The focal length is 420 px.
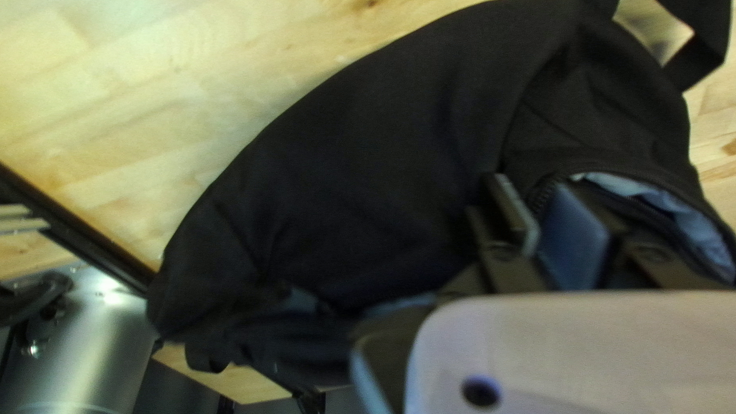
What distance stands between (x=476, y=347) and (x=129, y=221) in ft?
1.23

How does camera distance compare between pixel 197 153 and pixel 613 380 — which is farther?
pixel 197 153

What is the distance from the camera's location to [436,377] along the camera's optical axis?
6.8cm

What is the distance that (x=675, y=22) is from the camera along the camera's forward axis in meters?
0.26

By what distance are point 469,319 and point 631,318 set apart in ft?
0.09

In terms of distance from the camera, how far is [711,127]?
1.042 ft

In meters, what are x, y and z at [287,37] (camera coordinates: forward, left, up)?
(0.250, 0.048, 0.103)

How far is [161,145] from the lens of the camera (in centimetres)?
30.6

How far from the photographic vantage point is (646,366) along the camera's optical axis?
67 millimetres

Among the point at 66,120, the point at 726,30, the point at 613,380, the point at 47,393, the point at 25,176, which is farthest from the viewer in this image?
the point at 47,393

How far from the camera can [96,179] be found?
0.33m

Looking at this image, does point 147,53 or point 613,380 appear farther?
point 147,53

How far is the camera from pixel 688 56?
0.850ft

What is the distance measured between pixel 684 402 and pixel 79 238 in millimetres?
424

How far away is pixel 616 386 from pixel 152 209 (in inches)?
14.59

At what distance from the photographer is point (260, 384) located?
27.74 inches

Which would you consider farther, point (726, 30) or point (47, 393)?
point (47, 393)

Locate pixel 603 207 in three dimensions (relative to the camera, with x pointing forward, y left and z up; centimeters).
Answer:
(13.0, -7.3, 0.0)

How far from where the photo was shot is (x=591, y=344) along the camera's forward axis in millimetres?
71

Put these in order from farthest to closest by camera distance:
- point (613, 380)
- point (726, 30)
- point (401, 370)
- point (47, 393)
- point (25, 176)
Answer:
1. point (47, 393)
2. point (25, 176)
3. point (726, 30)
4. point (401, 370)
5. point (613, 380)

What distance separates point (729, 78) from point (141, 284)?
527 millimetres

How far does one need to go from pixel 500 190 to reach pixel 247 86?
0.20 metres

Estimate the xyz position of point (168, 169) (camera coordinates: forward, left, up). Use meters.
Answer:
(0.325, 0.156, 0.030)
